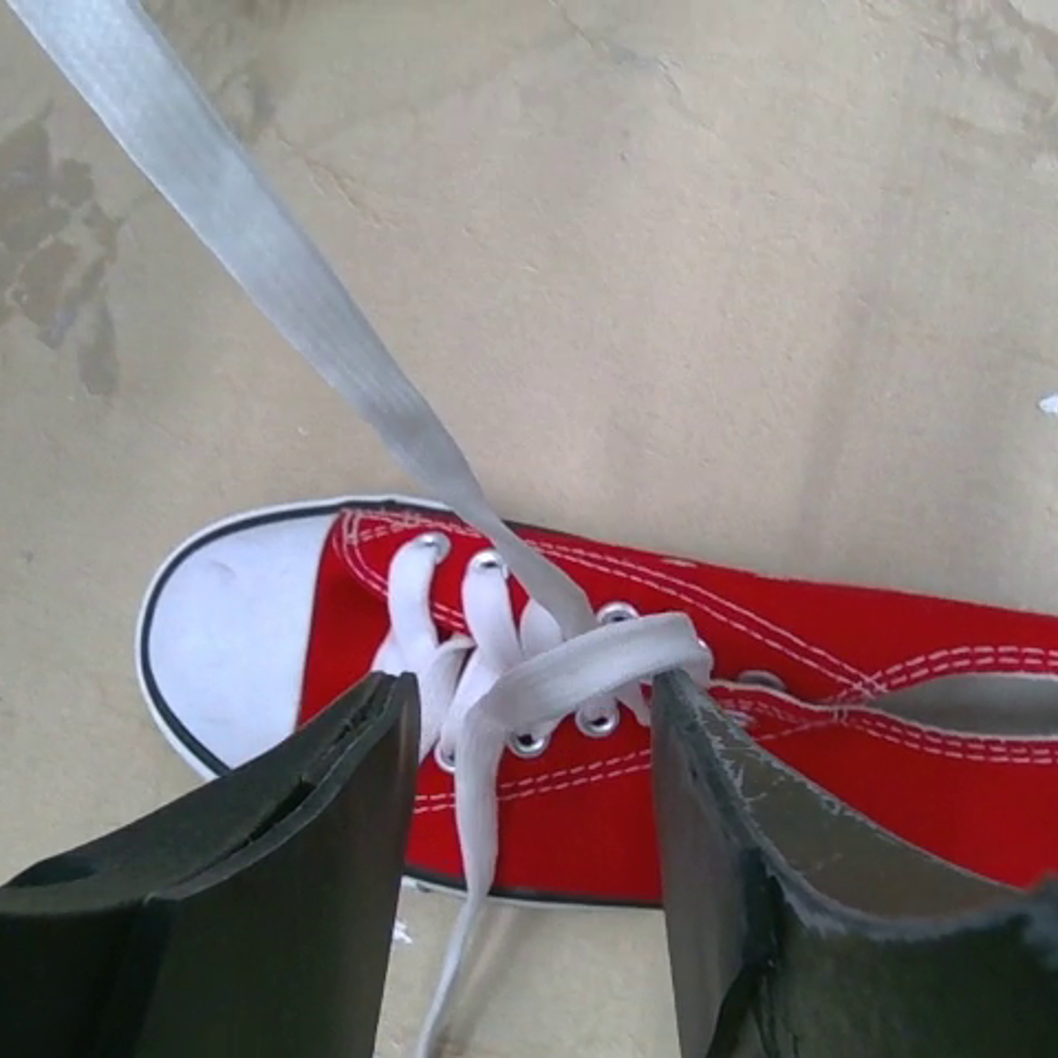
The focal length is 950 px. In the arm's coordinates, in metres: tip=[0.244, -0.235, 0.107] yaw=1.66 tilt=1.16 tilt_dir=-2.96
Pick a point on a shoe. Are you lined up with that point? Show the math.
Shoe: pixel (1056, 748)
Spot straight below the gripper: (599, 739)
Error right in the picture ≈ 0.089 m
Error up in the picture ≈ -0.004 m
Picture right, in the arm's axes = (cos(yaw), sin(yaw)) = (cos(1.66), sin(1.66)) = (-0.089, 0.996)
Picture up, in the arm's axes = (-sin(yaw), cos(yaw)) = (-0.996, -0.089)
Move = error right × picture right + error up × picture up = 0.089 × (-0.089, 0.996) + (-0.004) × (-0.996, -0.089) = (-0.004, 0.089) m
New position = tip + move = (0.244, -0.235) + (-0.004, 0.089) = (0.240, -0.146) m
Distance to move = √((-0.004)² + 0.089²) = 0.089 m
Lined up (within 0.02 m)? 0.089 ≥ 0.02, so no
